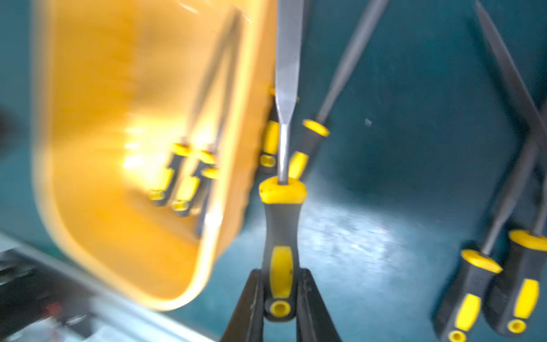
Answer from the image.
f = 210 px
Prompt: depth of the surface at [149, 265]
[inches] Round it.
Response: 6 inches

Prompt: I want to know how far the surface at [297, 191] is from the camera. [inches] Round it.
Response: 3 inches

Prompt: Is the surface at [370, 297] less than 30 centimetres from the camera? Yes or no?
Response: Yes

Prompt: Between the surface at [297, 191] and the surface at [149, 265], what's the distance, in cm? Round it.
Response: 14 centimetres

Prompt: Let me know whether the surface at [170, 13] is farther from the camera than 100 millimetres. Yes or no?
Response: Yes

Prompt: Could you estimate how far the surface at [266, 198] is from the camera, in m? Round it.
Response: 0.09 metres

